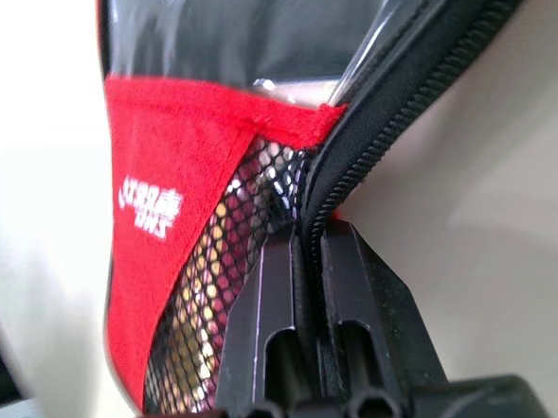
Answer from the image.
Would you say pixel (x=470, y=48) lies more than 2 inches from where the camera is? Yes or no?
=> yes
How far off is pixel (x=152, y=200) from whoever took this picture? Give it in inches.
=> Depth: 5.1 inches.
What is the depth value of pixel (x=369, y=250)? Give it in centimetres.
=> Its depth is about 7.5 centimetres.
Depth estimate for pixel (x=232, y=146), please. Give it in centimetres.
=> It's about 10.4 centimetres away.
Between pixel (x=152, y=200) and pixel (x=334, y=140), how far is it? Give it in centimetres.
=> Around 7.6 centimetres.
